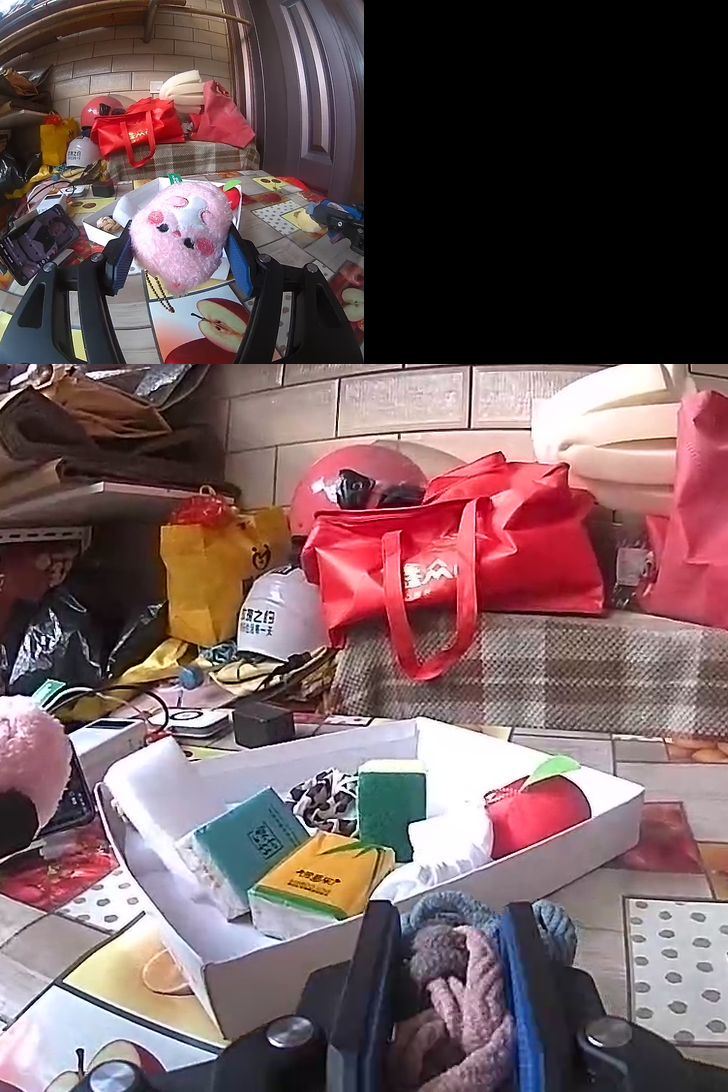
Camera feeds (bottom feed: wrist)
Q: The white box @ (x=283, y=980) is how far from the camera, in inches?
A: 9.0 inches
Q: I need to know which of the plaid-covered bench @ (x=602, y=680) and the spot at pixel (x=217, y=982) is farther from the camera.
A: the plaid-covered bench @ (x=602, y=680)
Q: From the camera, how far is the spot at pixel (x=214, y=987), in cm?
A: 21.2 centimeters
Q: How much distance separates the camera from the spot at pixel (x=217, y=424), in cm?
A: 122.2 centimeters
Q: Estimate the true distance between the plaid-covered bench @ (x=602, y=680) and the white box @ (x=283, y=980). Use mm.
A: 602 millimeters
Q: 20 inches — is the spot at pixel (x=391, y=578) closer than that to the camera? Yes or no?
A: no
